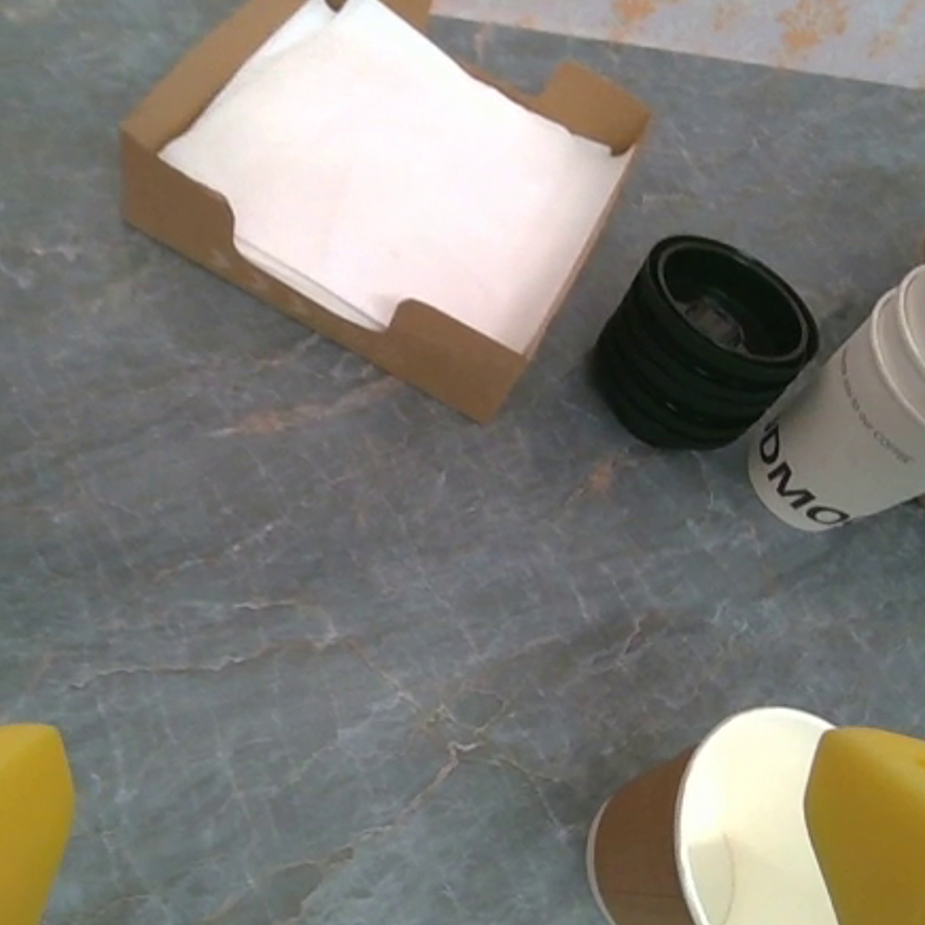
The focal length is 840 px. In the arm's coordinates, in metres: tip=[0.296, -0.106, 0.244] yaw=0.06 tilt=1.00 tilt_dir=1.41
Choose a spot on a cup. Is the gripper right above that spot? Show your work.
Cup: pixel (722, 858)
Going straight down, the gripper lands at: (236, 873)
Offset right in the image ~ 0.169 m
Offset up in the image ~ 0.004 m
Image right, in the arm's axes = (cos(yaw), sin(yaw)) = (cos(0.06), sin(0.06)) = (0.998, 0.060)
Image up, in the arm's axes = (-sin(yaw), cos(yaw)) = (-0.060, 0.998)
Move = offset right * image right + offset up * image up = 0.169 * (0.998, 0.060) + 0.004 * (-0.060, 0.998) = (0.168, 0.014) m
Goal = tip + move = (0.296, -0.106) + (0.168, 0.014) = (0.464, -0.092) m
Length of the move = sqrt(0.168**2 + 0.014**2) = 0.169 m
Lined up (within 0.02 m)? 0.169 >= 0.02, so no
